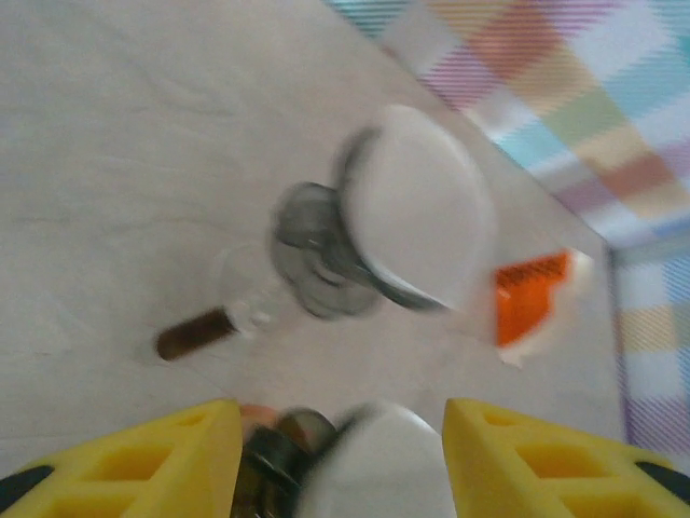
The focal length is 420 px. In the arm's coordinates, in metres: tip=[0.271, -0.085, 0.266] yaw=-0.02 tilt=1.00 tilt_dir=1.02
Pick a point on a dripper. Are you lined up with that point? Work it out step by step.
Dripper: pixel (325, 254)
Going straight down, the gripper lands at: (109, 421)
Gap right in the picture ~ 0.077 m
Gap up in the picture ~ 0.094 m
Picture right, in the arm's axes = (cos(yaw), sin(yaw)) = (cos(-0.02), sin(-0.02)) = (1.000, -0.020)
Picture up, in the arm's axes = (-sin(yaw), cos(yaw)) = (0.020, 1.000)
Move = gap right * picture right + gap up * picture up = 0.077 * (1.000, -0.020) + 0.094 * (0.020, 1.000) = (0.079, 0.092) m
New position = tip + move = (0.271, -0.085) + (0.079, 0.092) = (0.350, 0.007) m
Distance to move = sqrt(0.079**2 + 0.092**2) = 0.121 m
Lined up (within 0.02 m)? 0.121 >= 0.02, so no
